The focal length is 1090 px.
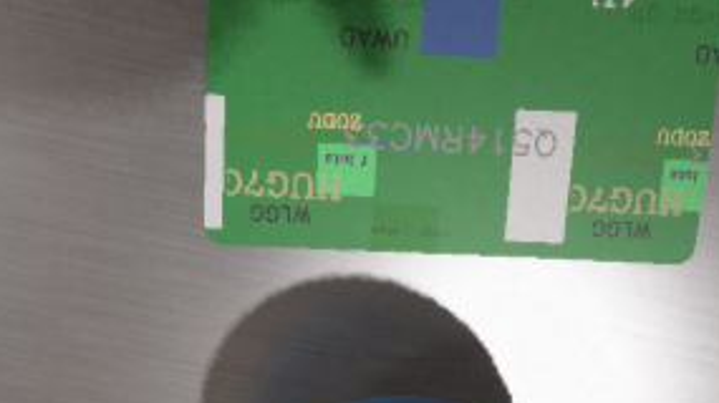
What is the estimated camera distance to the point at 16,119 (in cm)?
18.5

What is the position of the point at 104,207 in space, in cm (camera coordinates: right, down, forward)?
(-4.4, 0.1, 18.9)

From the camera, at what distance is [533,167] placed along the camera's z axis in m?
0.189

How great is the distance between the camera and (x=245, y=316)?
0.194 metres

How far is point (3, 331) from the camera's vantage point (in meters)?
0.193

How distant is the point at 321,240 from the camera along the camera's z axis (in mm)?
190

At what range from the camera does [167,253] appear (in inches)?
7.52

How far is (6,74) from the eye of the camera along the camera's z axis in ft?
0.603

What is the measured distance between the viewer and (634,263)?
0.194 meters

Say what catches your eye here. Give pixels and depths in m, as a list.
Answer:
- card (460, 91): 0.186 m
